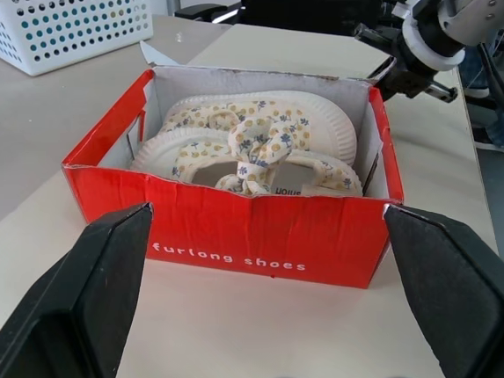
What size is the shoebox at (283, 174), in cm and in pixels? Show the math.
Actual size ≈ 20.1 cm
Edge pixels: (73, 150), (401, 188)
Size in the image = √((401 − 73)² + (188 − 150)²) = 330 px
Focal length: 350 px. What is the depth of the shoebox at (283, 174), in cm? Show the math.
Depth = focal length × actual size / size in the image = 350 × 20.1 / 330 = 21.3 cm
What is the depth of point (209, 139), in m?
0.259
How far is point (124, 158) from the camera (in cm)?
26.9
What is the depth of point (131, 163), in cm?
27.1
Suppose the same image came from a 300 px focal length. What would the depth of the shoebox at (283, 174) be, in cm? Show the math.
Depth = focal length × actual size / size in the image = 300 × 20.1 / 330 = 18.3 cm
